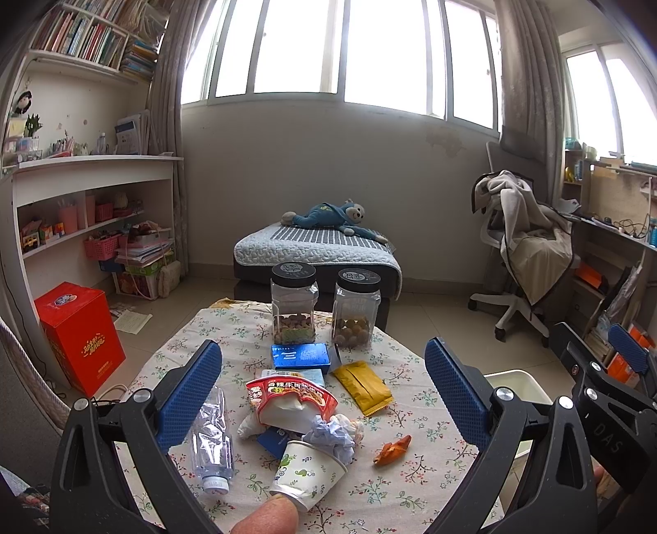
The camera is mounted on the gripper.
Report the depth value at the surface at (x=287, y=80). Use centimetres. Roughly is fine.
about 114 cm
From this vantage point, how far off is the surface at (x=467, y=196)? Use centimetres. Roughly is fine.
about 130 cm
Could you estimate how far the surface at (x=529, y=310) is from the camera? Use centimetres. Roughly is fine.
about 104 cm
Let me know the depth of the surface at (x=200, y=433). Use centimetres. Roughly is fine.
about 30 cm
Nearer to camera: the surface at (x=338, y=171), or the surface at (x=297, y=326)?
the surface at (x=297, y=326)
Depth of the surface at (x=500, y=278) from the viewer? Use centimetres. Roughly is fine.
about 134 cm
